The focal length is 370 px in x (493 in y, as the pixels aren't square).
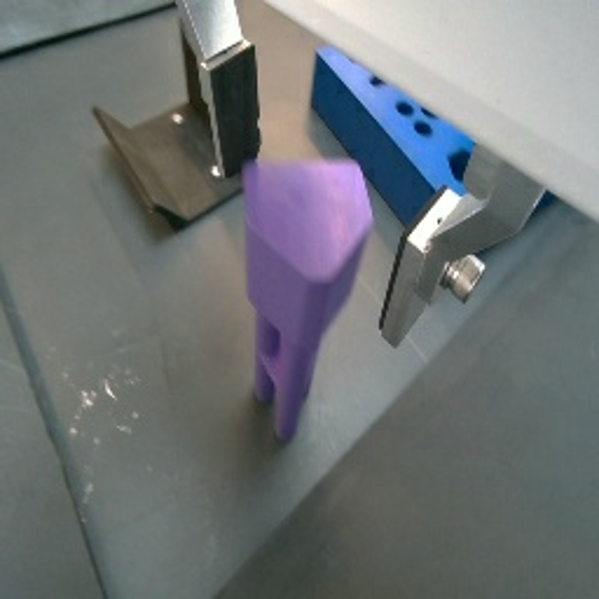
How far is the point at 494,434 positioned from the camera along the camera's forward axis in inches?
8.04

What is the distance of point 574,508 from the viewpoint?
154mm

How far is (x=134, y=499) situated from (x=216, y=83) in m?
0.203

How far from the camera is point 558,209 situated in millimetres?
395

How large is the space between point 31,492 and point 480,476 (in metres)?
0.250

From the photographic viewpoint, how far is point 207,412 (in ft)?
0.866

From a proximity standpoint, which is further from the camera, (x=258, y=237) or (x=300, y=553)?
(x=300, y=553)

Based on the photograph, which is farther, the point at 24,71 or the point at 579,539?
the point at 24,71

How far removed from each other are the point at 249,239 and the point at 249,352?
0.487 ft

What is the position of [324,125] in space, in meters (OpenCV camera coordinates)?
(0.036, -0.152, 0.424)

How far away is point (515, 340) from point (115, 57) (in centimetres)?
48.6

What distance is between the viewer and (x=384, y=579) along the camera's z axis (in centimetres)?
16.9

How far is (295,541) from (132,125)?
1.158 feet

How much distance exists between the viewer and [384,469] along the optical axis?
0.222 meters

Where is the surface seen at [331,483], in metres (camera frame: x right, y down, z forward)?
(0.025, 0.090, 0.238)

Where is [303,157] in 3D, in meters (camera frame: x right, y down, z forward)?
(0.011, -0.115, 0.395)

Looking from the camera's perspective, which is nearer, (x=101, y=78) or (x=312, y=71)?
(x=101, y=78)

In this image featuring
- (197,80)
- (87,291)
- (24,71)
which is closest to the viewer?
(87,291)

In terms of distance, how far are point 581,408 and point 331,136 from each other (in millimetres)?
309

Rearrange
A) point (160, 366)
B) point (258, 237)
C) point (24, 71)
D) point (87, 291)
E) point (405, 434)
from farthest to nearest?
point (24, 71) → point (87, 291) → point (160, 366) → point (405, 434) → point (258, 237)

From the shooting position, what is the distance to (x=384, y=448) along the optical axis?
237 millimetres

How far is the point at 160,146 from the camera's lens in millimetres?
371

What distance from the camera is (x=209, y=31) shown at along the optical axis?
0.124 metres
